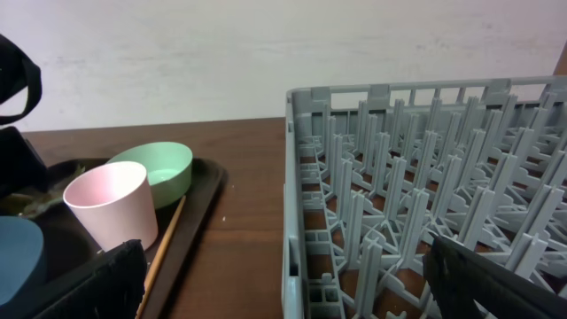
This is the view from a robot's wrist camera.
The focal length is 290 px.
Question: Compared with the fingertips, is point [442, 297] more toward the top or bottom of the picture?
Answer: Bottom.

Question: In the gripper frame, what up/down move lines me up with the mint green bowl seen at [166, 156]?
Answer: Down: 4.2 in.

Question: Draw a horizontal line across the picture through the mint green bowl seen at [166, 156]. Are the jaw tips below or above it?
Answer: Below.

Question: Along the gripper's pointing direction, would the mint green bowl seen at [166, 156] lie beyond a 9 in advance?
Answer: Yep.

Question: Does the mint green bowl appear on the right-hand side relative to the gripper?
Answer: Nope.

